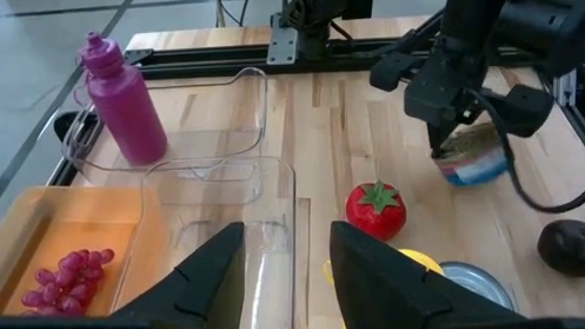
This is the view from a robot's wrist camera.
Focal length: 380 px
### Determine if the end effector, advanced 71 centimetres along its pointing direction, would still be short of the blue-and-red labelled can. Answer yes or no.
No

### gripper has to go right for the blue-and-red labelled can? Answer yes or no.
Yes

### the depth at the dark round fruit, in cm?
Its depth is about 36.7 centimetres.

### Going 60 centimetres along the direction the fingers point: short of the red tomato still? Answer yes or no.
No

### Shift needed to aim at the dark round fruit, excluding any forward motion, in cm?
Approximately 30.0 centimetres right and 14.4 centimetres down.

